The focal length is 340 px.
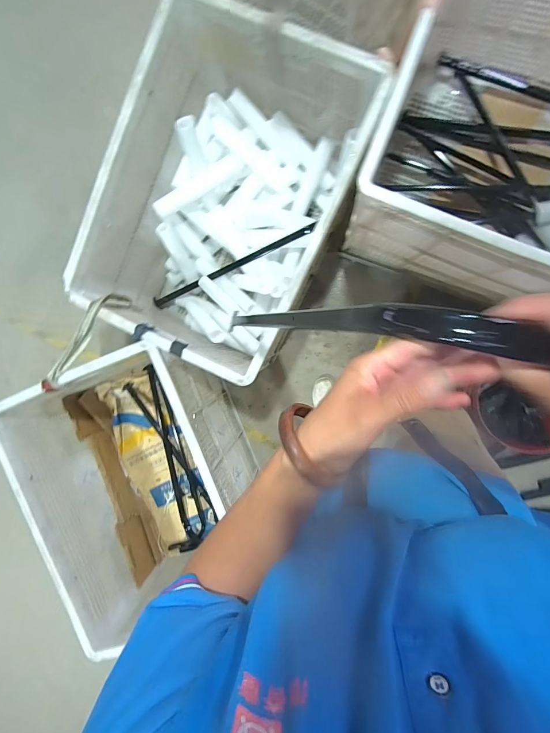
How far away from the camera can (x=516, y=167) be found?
1.083 m

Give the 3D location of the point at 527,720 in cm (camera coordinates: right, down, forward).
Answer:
(11.9, 16.8, 16.3)

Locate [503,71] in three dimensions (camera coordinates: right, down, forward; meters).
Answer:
(0.720, -0.933, 1.120)

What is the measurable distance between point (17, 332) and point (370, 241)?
5.296 ft

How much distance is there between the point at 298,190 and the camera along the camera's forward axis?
1240mm

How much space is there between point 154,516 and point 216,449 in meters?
0.635

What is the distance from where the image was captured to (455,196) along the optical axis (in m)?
1.188

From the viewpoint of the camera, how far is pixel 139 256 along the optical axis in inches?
46.11

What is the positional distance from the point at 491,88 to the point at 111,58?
1464mm

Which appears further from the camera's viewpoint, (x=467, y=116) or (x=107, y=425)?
(x=107, y=425)

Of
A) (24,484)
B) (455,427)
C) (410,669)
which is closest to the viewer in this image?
(410,669)

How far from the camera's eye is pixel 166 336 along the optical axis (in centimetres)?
93.7

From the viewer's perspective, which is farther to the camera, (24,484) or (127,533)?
(127,533)

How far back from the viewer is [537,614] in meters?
0.210

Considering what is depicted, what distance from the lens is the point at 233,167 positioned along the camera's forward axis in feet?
3.927

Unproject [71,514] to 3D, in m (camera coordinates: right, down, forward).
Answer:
(-0.694, 0.504, 1.142)

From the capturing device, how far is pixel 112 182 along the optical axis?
2.993 feet

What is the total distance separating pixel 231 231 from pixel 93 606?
1349 millimetres

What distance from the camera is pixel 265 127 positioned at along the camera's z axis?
1.153m

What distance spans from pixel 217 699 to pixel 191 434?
2.480ft

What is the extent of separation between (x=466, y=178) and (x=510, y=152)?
0.125 m

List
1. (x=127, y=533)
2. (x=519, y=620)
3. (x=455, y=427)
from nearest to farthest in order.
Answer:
(x=519, y=620) < (x=455, y=427) < (x=127, y=533)
